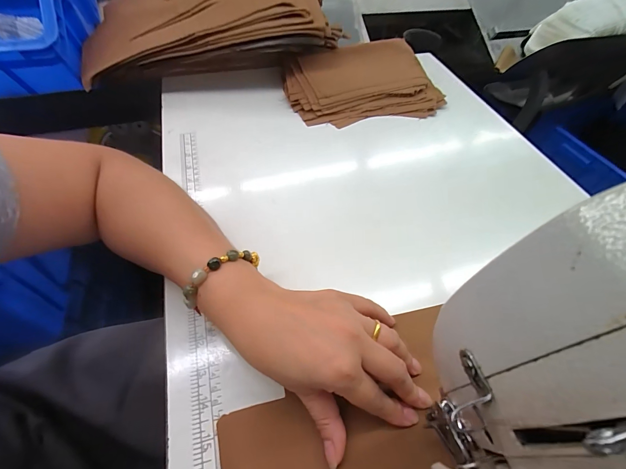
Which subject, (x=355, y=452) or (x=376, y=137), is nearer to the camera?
(x=355, y=452)

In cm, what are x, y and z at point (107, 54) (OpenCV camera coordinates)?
(-32.0, -28.1, 45.9)

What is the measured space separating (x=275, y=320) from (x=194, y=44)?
438 mm

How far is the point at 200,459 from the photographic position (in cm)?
21.4

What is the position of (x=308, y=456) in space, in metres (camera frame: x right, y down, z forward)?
(-0.004, 0.159, 0.212)

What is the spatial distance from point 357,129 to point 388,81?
103mm

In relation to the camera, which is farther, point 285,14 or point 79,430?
point 285,14

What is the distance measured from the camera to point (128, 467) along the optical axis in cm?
30.0

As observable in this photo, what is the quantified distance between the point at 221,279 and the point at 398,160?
386 mm

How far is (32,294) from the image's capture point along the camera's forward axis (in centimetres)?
53.2

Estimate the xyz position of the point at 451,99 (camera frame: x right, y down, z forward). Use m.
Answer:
(0.244, -0.237, 0.517)

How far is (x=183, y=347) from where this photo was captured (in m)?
0.258

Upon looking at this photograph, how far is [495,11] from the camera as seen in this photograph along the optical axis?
34.87 inches

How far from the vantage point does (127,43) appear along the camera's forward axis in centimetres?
47.1

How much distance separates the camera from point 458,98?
51.7 centimetres

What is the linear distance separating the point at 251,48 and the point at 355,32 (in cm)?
39.2

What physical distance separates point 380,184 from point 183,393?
422 mm

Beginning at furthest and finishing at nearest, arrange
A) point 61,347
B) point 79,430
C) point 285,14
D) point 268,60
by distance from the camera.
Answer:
1. point 268,60
2. point 285,14
3. point 61,347
4. point 79,430

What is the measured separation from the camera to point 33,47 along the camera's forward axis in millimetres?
410

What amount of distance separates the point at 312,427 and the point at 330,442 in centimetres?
1.8

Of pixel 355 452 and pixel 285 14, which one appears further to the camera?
pixel 285 14

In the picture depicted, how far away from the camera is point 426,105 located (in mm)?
488

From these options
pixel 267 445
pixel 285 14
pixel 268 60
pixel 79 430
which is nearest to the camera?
pixel 267 445
